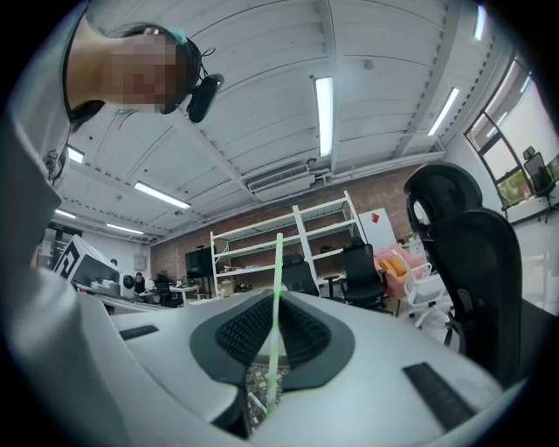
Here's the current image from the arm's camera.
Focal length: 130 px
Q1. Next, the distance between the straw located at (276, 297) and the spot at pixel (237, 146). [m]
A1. 2.13 m

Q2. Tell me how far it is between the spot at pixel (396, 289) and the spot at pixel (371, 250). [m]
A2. 0.61 m

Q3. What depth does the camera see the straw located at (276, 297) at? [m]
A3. 0.10 m

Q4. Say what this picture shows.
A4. It shows a gripper's view of a thin pale green and white stick held upright in a bright room with office chairs and shelves.

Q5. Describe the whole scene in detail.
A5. A wide fisheye view shows a large office or workshop with a white ceiling, long bright lights and a brick wall behind white shelving. Black office chairs stand around the room, and a person with a blurred face leans in at the upper left. In the foreground, dark gripper fingers are on either side of a thin, upright pale green and white stick.

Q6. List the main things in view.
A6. Gripper, thin pale green stick, office chairs, white shelves, ceiling lights, person, window

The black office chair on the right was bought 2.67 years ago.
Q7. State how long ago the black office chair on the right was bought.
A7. The black office chair on the right was bought 2.67 years ago.

